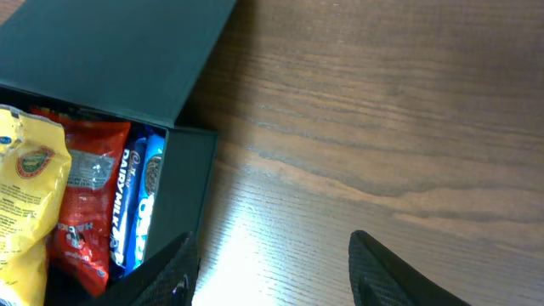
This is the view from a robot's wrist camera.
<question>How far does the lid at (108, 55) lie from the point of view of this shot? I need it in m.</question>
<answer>Somewhere near 0.218 m.</answer>
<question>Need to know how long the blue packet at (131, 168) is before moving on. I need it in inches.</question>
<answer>5.3 in.</answer>
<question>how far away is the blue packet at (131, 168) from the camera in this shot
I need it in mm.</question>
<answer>Depth: 244 mm.</answer>
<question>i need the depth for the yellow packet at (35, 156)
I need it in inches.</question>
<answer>Looks like 8.3 in.</answer>
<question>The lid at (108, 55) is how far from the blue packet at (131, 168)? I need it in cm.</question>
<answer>They're about 9.5 cm apart.</answer>
